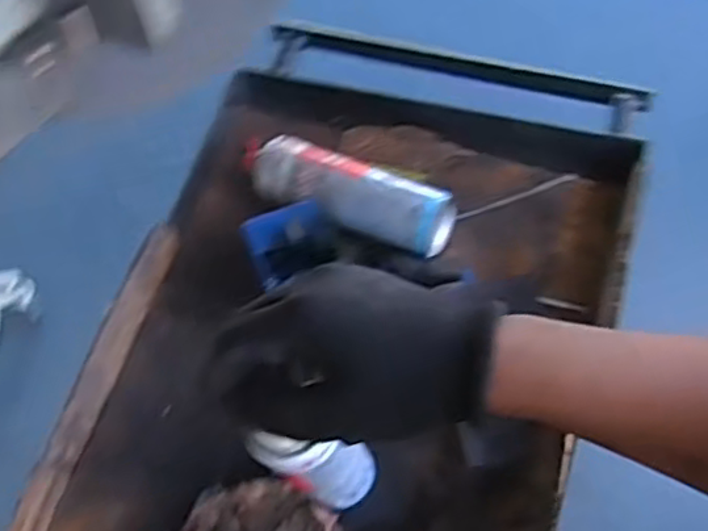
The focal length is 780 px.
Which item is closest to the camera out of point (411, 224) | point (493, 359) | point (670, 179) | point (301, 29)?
point (493, 359)

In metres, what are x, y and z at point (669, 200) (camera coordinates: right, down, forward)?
(0.837, -0.171, 1.994)

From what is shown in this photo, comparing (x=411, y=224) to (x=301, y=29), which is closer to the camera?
(x=411, y=224)

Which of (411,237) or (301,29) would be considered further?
(301,29)

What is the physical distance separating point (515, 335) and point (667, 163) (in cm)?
181.9

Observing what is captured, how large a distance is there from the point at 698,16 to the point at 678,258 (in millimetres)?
614

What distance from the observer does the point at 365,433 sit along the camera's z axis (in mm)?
369

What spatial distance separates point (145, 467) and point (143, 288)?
17.4cm

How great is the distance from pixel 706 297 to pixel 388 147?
1387mm

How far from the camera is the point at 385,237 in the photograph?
77.6cm

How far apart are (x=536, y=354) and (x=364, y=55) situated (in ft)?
2.072

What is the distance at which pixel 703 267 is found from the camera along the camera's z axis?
1912mm

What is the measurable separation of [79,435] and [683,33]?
6.034 ft

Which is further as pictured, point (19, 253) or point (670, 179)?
point (670, 179)

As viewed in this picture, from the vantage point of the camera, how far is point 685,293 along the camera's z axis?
1960 mm

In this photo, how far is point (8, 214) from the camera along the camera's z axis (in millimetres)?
1626

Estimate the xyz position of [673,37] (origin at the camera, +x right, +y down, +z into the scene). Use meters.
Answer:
(0.843, -0.594, 2.018)

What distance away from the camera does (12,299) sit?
5.365 ft

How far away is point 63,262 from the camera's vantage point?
1.678 meters

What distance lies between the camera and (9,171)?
5.310 ft

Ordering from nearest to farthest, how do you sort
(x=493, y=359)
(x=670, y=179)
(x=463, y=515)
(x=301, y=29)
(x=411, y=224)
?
(x=493, y=359) < (x=463, y=515) < (x=411, y=224) < (x=301, y=29) < (x=670, y=179)

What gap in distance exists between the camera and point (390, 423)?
0.365 metres

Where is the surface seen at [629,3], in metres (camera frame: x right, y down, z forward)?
(0.749, -0.699, 2.091)
